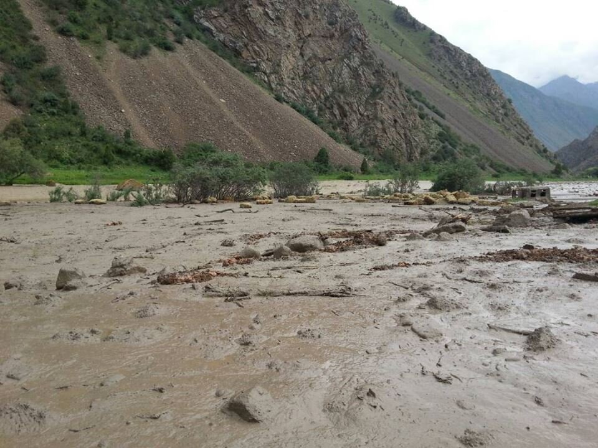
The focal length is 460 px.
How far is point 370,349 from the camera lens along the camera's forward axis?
3.65 m

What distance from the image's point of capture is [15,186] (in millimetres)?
22969

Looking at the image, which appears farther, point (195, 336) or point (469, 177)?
point (469, 177)

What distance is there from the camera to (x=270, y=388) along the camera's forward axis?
301cm

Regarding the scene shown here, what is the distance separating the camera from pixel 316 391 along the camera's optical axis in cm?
297

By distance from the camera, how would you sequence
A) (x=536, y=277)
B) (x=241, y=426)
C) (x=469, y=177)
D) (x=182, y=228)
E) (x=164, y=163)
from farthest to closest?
(x=164, y=163) → (x=469, y=177) → (x=182, y=228) → (x=536, y=277) → (x=241, y=426)

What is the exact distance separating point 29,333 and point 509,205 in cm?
1617

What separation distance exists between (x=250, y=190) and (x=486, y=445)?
19891 mm

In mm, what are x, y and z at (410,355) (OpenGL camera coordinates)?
(850, -1007, -3510)

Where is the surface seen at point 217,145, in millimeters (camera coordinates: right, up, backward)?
(-7104, 6886, -40125)

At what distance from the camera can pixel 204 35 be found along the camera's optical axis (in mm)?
55438

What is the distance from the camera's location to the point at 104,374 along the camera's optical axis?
3.23m

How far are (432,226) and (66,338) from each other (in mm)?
9884

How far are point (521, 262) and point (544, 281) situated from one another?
1121mm

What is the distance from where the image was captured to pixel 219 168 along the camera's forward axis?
66.8 feet

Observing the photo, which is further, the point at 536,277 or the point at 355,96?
the point at 355,96

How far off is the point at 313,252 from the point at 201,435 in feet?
17.0

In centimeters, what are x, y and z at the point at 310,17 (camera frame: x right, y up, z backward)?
(156, 2798, -6222)

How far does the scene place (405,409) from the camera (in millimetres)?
2730

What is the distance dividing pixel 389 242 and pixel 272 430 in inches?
262

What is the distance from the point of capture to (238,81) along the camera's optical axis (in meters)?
48.7

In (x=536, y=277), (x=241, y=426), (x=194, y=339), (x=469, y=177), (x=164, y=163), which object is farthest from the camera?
(x=164, y=163)

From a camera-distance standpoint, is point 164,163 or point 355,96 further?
point 355,96
